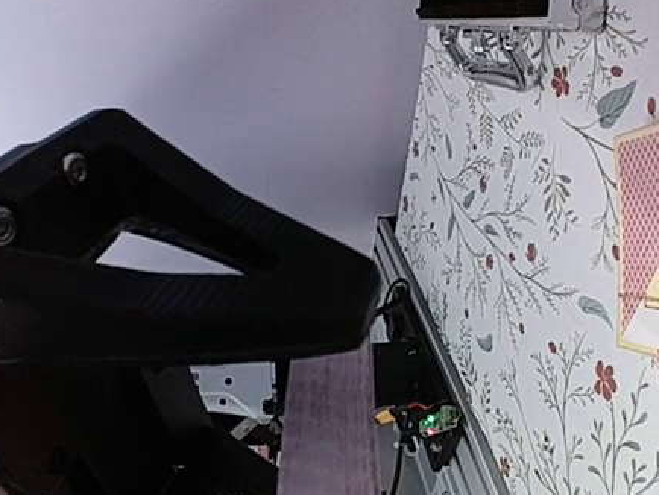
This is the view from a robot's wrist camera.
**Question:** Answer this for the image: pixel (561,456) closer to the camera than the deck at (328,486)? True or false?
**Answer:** False

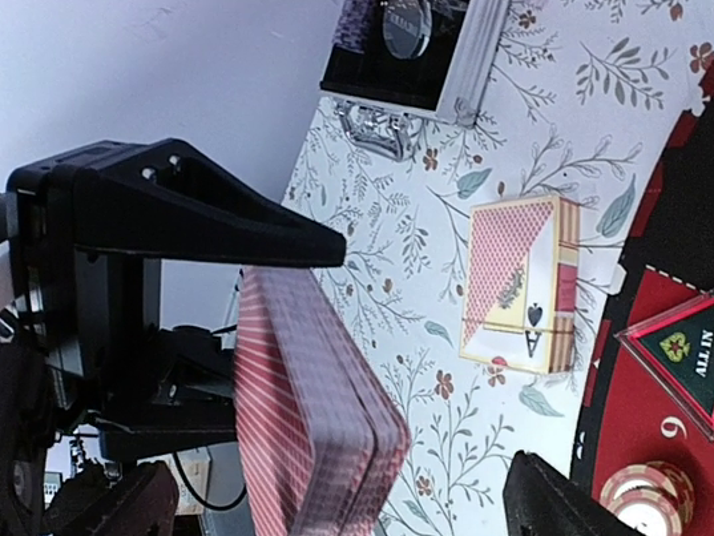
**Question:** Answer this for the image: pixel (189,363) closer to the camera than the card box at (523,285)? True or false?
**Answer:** True

